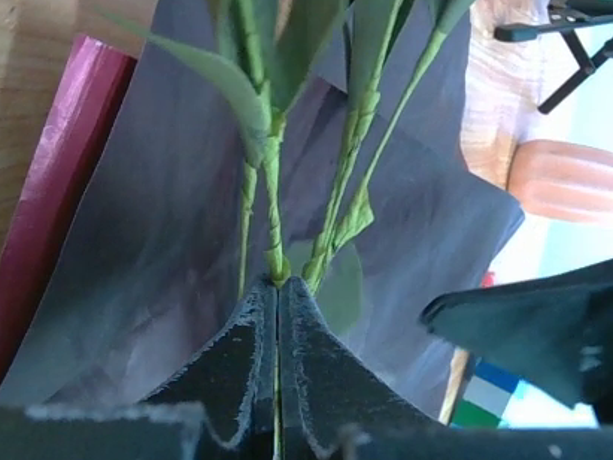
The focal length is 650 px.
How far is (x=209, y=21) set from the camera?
0.135m

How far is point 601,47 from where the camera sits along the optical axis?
429 millimetres

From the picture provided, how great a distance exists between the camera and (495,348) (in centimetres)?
21.4

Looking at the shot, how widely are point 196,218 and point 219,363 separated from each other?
5.7cm

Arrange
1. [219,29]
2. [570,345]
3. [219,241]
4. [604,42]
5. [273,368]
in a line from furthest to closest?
[604,42] → [570,345] → [219,241] → [219,29] → [273,368]

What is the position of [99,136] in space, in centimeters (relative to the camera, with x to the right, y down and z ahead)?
(-3.5, -1.6, 10.8)

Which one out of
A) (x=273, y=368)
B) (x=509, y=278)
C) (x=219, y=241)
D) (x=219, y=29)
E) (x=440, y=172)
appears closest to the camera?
(x=273, y=368)

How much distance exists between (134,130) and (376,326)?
0.155 m

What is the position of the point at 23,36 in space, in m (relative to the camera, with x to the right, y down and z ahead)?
(-0.048, -0.033, 0.106)

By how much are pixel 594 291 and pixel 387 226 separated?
7.2 centimetres

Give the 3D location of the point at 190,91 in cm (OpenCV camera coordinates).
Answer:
(-2.4, -2.8, 13.0)

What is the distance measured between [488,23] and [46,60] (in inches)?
11.24

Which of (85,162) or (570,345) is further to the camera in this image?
(570,345)

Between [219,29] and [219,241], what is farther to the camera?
[219,241]

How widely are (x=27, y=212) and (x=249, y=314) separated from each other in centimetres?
4.1

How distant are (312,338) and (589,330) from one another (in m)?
0.136

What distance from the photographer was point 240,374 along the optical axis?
0.090m

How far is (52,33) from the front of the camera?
0.111 meters

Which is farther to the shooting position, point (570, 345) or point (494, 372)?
point (494, 372)

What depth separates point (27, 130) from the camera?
0.366 ft

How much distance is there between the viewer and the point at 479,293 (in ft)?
0.667

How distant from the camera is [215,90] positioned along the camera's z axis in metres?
0.138

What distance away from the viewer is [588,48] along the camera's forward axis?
1.507 ft
